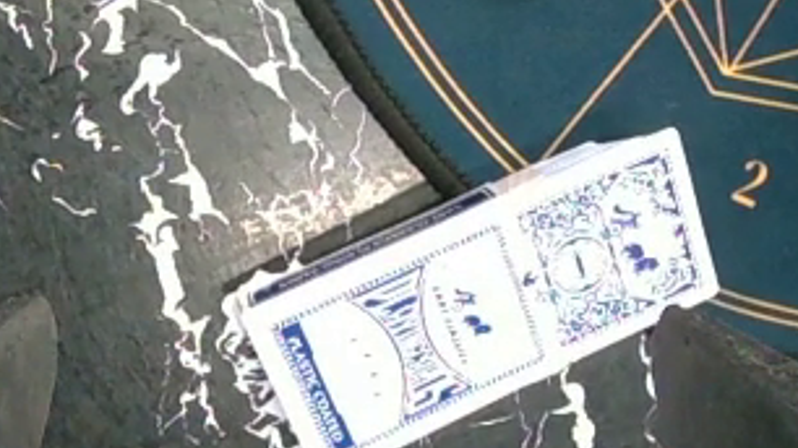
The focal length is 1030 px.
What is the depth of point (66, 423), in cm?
32.2
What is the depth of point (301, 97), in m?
0.320
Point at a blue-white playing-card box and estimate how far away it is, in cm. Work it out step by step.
Position in the image: (415, 326)
Endpoints: (276, 390), (694, 208)
Size in pixels = sqrt((694 - 276)^2 + (390 - 208)^2) = 456 px
Actual size: about 14.8 cm
Depth = focal length * actual size / size in pixels = 1030 * 14.8 / 456 = 33.4 cm
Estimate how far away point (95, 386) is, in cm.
32.2
